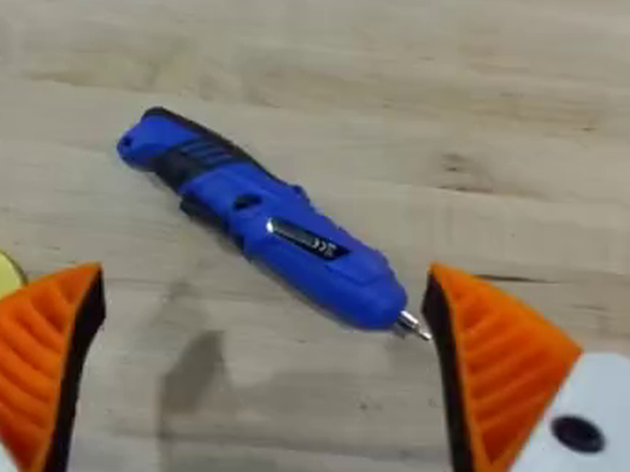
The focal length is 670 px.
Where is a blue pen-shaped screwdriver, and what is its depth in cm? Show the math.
Pixel: (264, 240)
Edges: (137, 123), (421, 331)
Span in the image = √((421 − 137)² + (331 − 123)²) = 352 px
Real span ≈ 22.5 cm
Distance = focal length × real span ÷ span in the image = 670 × 22.5 ÷ 352 = 42.8 cm
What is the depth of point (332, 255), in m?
0.401
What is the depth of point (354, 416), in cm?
42.2
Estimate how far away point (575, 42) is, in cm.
49.5
